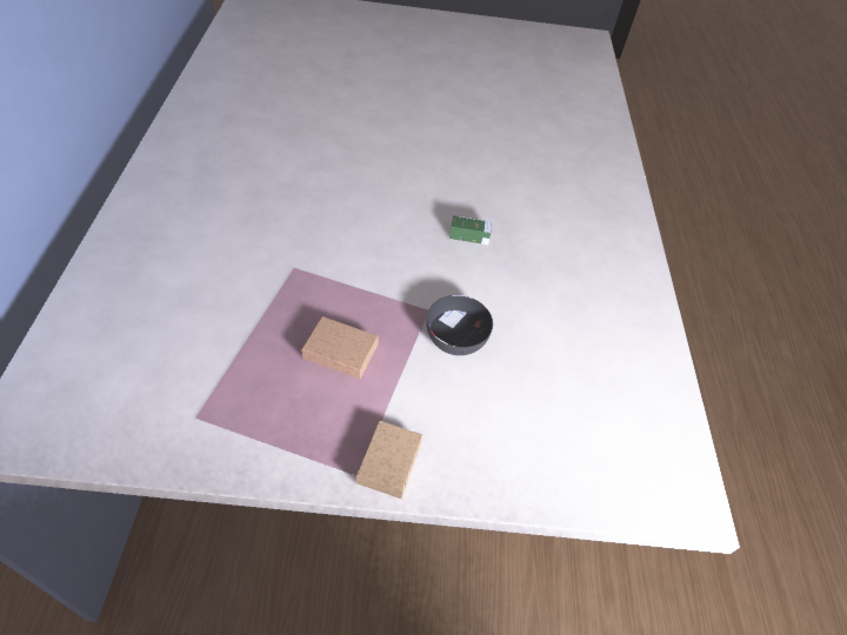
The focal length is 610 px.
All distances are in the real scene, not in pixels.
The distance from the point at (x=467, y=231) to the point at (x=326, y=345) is 33.1 cm.
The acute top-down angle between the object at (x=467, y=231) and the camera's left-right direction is 8°.
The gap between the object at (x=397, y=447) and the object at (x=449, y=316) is 14.6 cm.
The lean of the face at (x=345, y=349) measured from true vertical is 90°.
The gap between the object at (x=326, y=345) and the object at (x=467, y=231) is 26.1 cm.
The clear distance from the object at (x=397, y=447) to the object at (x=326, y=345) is 8.3 cm.
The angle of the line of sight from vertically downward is 39°.
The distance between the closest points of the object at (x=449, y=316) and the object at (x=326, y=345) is 7.4 cm.
